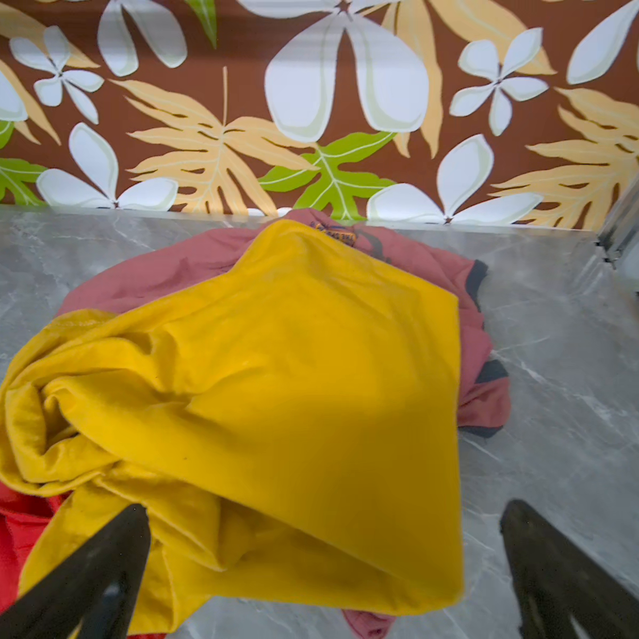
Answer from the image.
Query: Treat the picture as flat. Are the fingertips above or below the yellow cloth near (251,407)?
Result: Below.
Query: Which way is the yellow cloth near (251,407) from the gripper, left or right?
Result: Left.
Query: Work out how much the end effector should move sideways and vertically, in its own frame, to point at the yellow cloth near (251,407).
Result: Left 1.5 in, then down 1.7 in.
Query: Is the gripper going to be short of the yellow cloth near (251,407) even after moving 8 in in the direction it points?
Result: Nope.
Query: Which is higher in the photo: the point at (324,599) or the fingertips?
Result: The fingertips.
